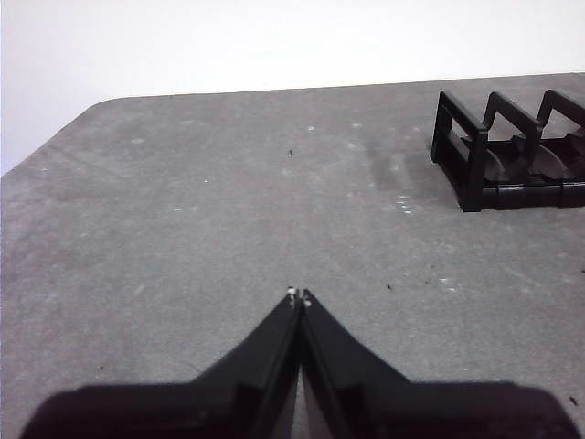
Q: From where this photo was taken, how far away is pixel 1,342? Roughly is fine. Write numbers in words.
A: twenty-eight centimetres
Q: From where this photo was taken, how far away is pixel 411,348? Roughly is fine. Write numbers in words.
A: twenty-six centimetres
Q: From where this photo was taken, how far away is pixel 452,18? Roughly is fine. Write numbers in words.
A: seventy centimetres
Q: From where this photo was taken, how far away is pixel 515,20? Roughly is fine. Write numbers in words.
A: seventy-one centimetres
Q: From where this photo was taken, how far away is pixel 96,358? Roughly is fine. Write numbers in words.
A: twenty-seven centimetres
